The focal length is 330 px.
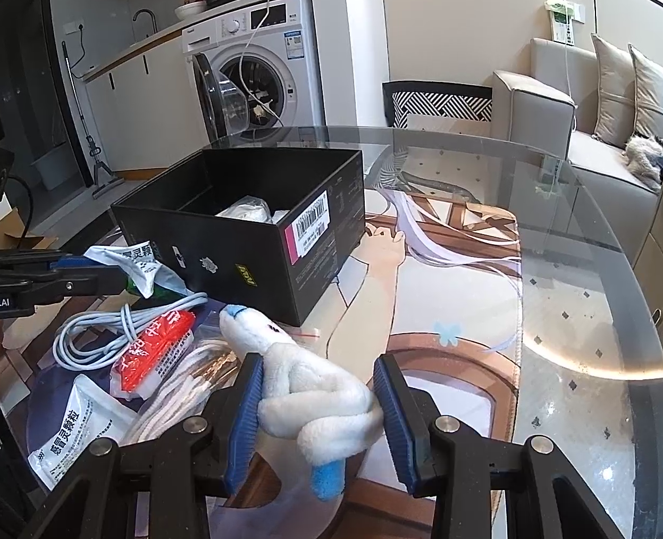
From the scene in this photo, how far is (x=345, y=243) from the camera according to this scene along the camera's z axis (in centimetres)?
24.3

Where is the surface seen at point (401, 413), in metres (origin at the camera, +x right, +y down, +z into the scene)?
(0.020, 0.039, 0.082)

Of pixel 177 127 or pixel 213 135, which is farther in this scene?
pixel 177 127

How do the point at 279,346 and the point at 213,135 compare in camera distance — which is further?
the point at 213,135

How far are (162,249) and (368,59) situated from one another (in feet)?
4.180

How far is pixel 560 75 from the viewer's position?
946mm

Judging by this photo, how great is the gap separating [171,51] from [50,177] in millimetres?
2218

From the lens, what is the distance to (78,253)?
366 mm

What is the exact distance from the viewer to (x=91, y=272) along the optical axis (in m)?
0.164

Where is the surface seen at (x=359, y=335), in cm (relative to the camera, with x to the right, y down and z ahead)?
(1.7, 4.0, 19.5)

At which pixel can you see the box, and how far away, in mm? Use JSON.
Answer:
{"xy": [251, 255], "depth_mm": 181}

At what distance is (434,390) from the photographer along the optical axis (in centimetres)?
15.9

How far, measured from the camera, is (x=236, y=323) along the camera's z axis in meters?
0.131

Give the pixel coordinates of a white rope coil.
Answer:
(175, 394)

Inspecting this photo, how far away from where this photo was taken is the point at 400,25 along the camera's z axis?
4.039ft

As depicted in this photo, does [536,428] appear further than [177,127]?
No

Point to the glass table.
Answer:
[569,341]

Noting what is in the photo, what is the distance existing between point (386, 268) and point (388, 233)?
1.85 inches

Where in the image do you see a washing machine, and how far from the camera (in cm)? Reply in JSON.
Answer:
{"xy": [262, 71], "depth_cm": 108.1}

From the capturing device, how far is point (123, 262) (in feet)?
0.586

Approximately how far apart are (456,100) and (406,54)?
33.4 cm
